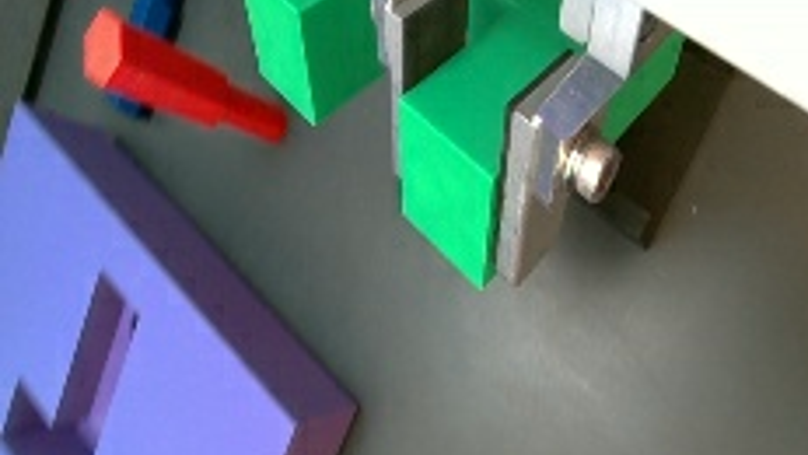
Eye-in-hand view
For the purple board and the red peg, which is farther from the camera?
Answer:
It's the purple board.
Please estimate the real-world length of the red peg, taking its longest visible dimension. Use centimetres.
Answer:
Around 9.6 cm, longest side.
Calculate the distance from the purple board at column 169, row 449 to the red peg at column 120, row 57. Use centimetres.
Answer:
My estimate is 13.3 cm.
